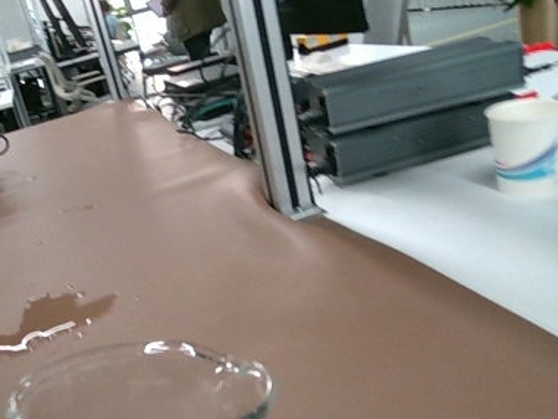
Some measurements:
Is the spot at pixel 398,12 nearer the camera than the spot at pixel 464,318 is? Nope.
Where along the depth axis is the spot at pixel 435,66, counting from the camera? Around 70.6 centimetres.
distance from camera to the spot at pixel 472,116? Around 74.2 centimetres.
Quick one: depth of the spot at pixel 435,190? Around 66.8 centimetres.
